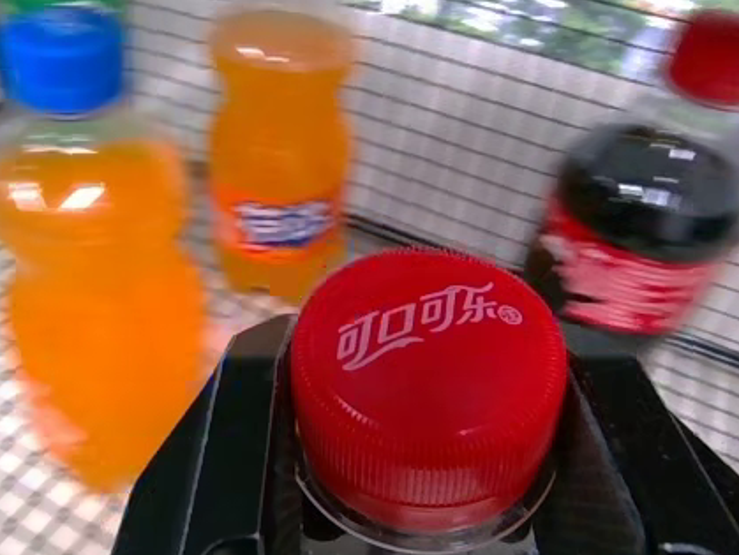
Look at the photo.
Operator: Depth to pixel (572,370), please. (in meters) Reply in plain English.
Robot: The z-distance from the camera to pixel (572,370) is 0.080 m.
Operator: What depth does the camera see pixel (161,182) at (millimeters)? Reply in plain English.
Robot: Pixel (161,182) lies at roughly 188 mm from the camera.
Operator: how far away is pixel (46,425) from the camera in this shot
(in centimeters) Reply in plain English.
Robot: In camera coordinates, pixel (46,425) has a depth of 20.6 cm.
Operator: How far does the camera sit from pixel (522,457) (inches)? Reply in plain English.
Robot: The distance from the camera to pixel (522,457) is 2.8 in.
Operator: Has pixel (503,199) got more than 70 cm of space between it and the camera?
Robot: No
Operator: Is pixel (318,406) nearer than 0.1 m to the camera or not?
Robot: Yes
